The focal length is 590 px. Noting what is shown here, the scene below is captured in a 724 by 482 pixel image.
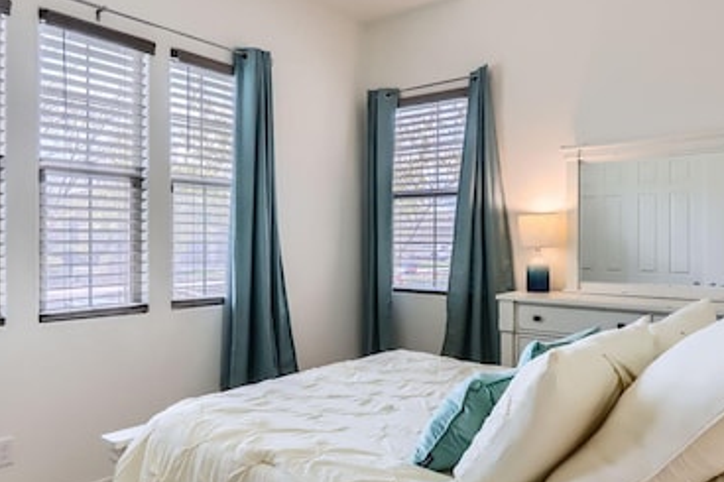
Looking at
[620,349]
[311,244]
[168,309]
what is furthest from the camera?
[311,244]

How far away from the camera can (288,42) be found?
3.78 metres

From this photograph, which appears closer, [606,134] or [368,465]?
[368,465]

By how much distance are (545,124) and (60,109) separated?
264 centimetres

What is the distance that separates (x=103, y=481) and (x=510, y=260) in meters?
2.57

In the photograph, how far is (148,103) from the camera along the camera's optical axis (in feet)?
9.85

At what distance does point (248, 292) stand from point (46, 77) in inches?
58.1

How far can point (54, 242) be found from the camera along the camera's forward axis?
2635 mm

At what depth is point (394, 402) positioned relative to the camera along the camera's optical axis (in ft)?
6.45

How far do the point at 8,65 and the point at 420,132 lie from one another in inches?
97.9

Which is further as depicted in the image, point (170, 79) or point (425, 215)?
point (425, 215)

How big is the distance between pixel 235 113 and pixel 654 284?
8.21 ft

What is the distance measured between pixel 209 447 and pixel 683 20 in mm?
3108

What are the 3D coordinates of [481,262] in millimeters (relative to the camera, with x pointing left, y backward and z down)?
(-722, -3652, 135)

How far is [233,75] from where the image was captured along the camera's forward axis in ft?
11.2

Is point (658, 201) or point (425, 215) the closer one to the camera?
point (658, 201)

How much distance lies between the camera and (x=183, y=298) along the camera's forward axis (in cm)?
318

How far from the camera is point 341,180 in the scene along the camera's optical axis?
13.6 feet

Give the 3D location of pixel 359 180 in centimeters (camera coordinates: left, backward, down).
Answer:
(3, -429, -44)

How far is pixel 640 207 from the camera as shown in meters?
3.31

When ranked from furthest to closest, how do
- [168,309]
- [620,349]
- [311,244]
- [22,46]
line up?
1. [311,244]
2. [168,309]
3. [22,46]
4. [620,349]

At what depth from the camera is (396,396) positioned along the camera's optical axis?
2.03 metres

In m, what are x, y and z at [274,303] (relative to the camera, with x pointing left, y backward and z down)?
(0.52, -3.49, 0.37)
